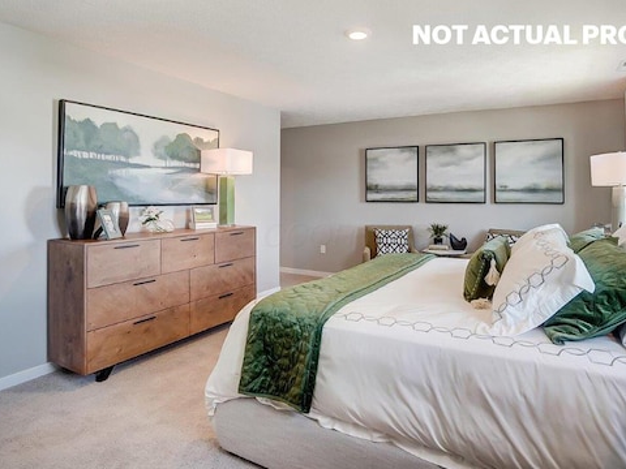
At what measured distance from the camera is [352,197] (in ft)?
19.2

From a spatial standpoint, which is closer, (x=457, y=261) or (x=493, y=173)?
(x=457, y=261)

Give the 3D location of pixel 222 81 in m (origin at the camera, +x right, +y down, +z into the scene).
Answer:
(-0.84, -1.44, 3.89)

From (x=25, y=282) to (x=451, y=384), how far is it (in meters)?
2.86

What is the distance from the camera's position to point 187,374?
114 inches

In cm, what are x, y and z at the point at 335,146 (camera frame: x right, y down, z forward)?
(35, -129, 593)

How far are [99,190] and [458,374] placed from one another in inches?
116

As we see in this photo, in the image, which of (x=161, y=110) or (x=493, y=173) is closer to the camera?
(x=161, y=110)

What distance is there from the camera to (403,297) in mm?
1996

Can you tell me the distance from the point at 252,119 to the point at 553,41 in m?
3.12

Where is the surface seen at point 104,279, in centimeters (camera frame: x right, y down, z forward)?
(-136, 30, 278)

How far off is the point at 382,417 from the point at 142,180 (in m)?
2.91

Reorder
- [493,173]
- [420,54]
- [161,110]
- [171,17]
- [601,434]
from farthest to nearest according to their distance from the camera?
[493,173]
[161,110]
[420,54]
[171,17]
[601,434]

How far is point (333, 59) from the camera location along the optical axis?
321cm

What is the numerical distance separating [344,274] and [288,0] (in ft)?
5.28

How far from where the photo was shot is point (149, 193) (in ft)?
11.8

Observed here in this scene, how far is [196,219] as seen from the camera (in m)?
3.81

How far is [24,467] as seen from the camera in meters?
1.96

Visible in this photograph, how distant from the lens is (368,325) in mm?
1591

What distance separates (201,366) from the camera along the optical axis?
3.03 metres

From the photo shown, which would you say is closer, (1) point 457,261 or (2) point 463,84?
(1) point 457,261

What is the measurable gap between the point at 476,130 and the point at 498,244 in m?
3.17

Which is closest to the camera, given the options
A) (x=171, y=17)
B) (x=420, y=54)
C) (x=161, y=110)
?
(x=171, y=17)
